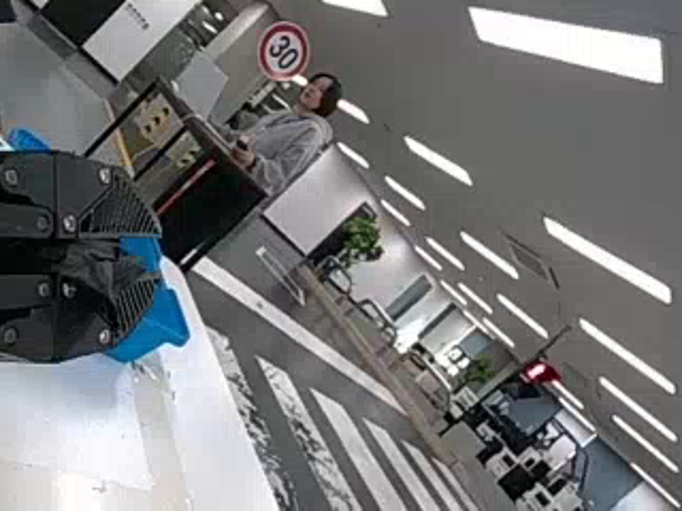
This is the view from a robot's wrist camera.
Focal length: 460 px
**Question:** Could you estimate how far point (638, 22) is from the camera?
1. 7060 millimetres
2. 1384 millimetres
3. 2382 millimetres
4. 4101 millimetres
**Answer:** 3. 2382 millimetres

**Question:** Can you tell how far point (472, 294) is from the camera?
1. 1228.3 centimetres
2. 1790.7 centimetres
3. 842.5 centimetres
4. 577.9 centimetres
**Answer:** 3. 842.5 centimetres

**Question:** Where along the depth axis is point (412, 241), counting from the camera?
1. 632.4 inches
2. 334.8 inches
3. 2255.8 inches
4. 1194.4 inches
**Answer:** 2. 334.8 inches

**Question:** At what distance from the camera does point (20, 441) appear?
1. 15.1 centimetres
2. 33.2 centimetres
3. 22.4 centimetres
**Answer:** 2. 33.2 centimetres

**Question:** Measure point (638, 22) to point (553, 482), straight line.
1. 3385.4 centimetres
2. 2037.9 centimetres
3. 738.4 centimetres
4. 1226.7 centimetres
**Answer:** 3. 738.4 centimetres

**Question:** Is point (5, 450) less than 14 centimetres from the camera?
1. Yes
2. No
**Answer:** 2. No

